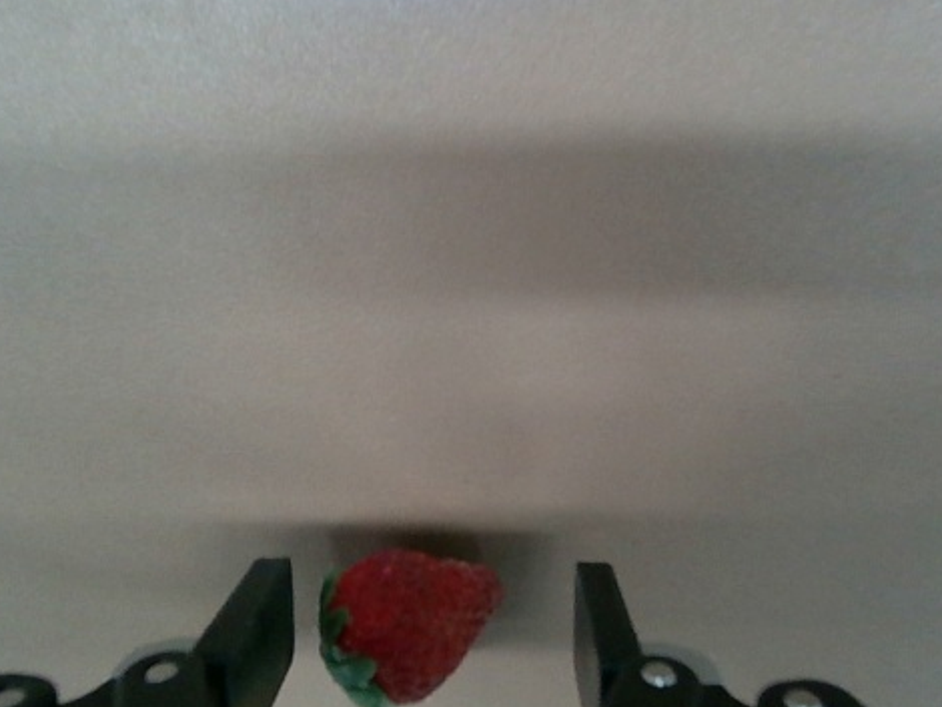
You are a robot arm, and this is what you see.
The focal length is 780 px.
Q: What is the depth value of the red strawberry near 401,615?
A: 149mm
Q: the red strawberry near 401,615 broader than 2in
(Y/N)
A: N
